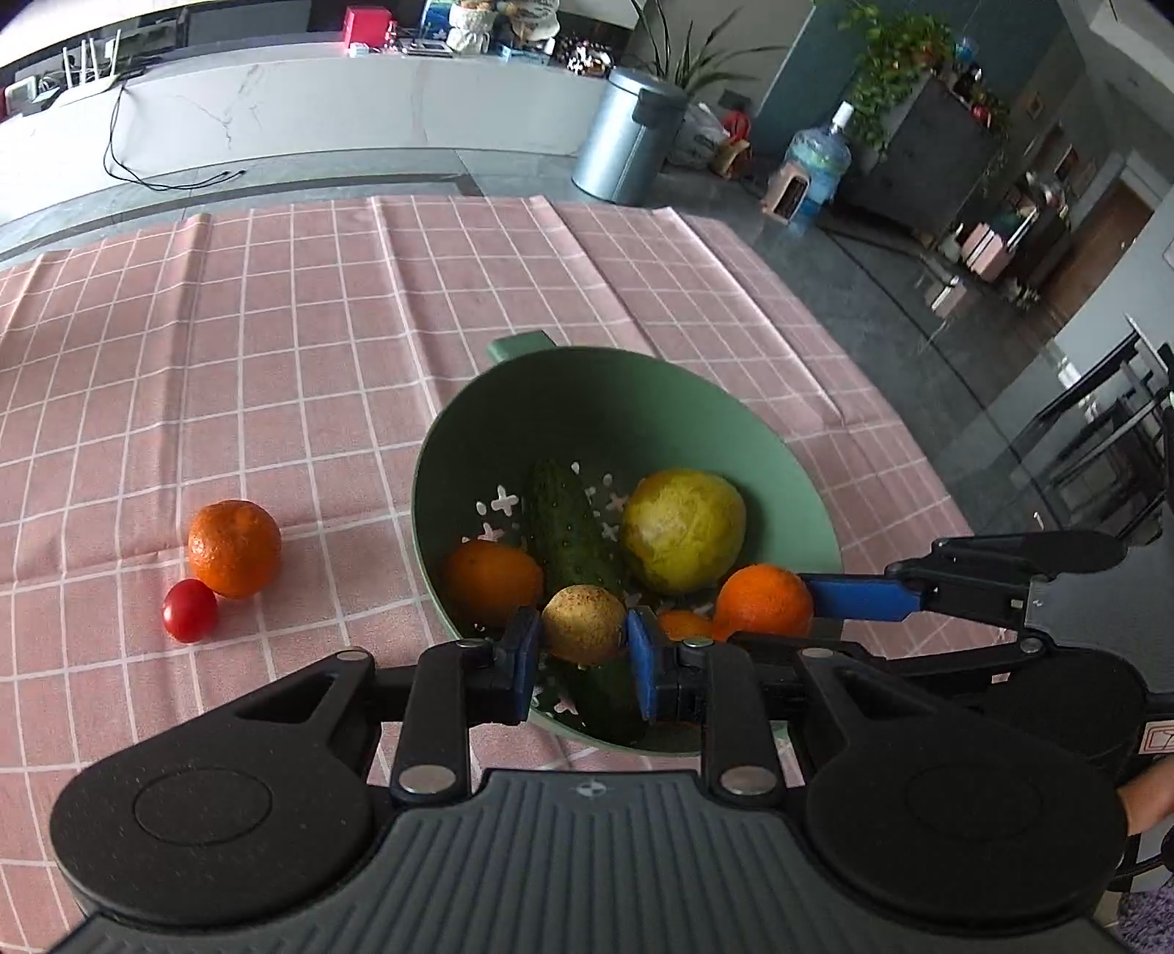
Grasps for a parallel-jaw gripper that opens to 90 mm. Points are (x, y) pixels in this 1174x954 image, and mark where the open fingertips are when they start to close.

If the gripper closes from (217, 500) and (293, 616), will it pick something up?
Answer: Yes

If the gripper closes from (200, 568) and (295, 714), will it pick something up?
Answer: No

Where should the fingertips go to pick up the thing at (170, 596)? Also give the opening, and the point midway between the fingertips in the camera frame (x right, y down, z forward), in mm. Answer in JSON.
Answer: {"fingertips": [[183, 562], [289, 602]], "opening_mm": 60, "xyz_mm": [-163, 42, 210]}

